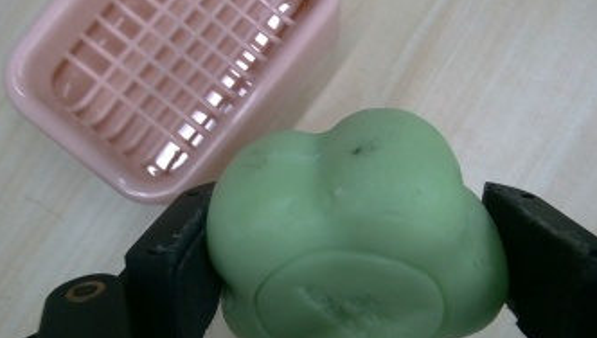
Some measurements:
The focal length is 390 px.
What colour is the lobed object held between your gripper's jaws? The lobed object is green.
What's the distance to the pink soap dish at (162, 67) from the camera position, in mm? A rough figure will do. ~171 millimeters
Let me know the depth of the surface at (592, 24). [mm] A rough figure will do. ~183 millimeters
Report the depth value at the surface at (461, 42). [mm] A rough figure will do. ~183 millimeters
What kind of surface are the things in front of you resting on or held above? It is a pale surface with a light wood grain.
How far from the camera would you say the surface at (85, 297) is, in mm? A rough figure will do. ~65 millimeters
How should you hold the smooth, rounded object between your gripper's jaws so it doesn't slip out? Firmly, by its opposite sides
